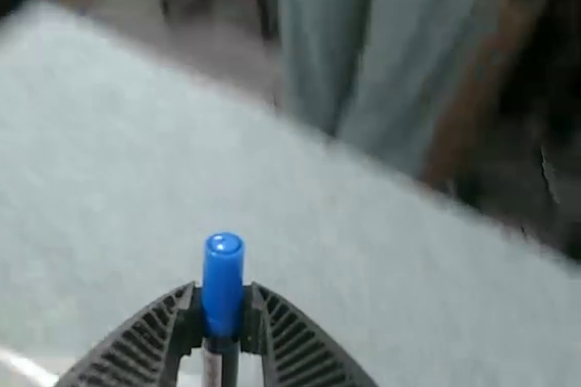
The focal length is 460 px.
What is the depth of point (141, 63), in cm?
57.2
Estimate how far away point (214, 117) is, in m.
0.524
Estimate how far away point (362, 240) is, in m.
0.438
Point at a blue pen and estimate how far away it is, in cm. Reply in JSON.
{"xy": [221, 293], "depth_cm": 12.7}
